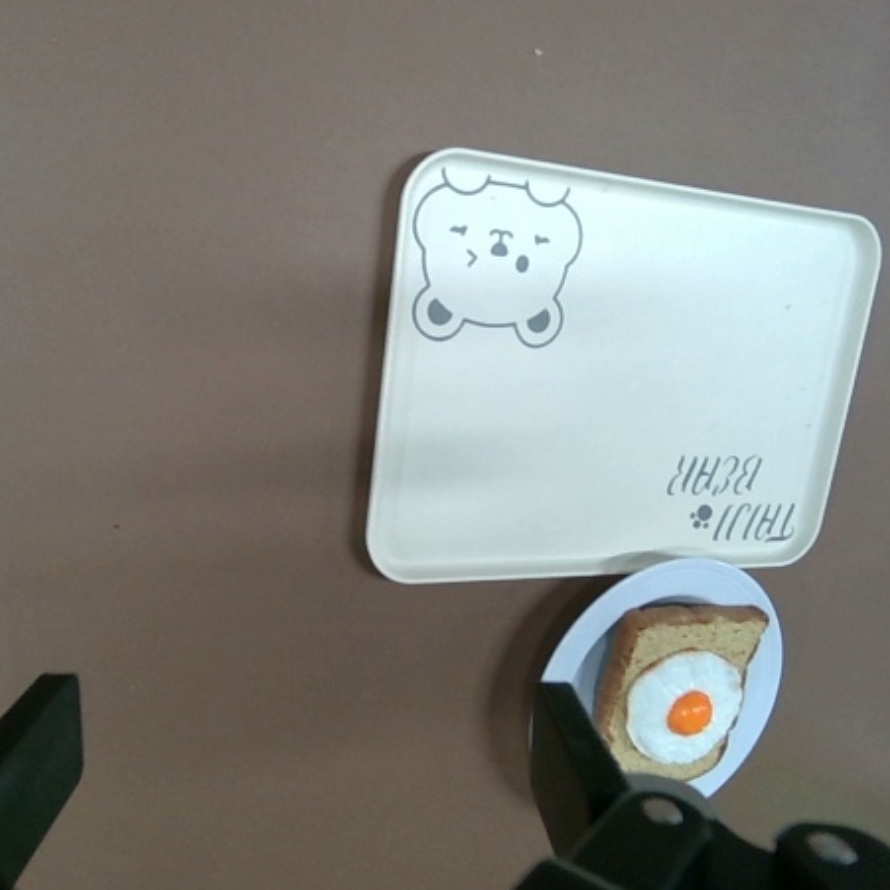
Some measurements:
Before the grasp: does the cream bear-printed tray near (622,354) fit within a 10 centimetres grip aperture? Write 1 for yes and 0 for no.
0
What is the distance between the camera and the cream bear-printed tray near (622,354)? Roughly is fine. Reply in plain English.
The camera is 51 centimetres from the cream bear-printed tray near (622,354).
